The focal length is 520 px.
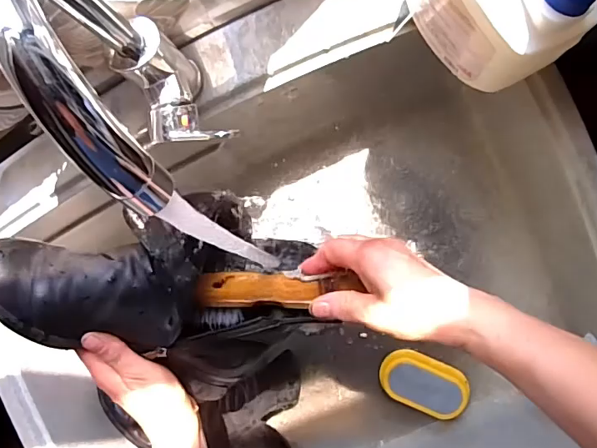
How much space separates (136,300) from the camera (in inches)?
14.28

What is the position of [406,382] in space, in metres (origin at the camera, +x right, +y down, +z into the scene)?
(0.131, 0.183, 0.579)

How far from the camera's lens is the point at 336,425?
2.123ft

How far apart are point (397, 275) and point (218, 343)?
0.471ft

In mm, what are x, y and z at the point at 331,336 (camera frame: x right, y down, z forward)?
(42, 140, 634)

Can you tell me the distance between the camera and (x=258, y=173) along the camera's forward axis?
2.148ft

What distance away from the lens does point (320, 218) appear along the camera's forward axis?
0.67m

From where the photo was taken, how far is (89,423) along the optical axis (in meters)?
0.57

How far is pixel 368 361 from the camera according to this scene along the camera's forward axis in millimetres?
631

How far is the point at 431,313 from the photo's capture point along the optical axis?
337mm

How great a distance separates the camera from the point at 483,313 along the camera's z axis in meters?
0.33

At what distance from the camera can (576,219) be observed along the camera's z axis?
45.7cm

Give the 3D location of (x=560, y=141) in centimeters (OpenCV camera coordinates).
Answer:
(24.7, -8.8, 43.9)
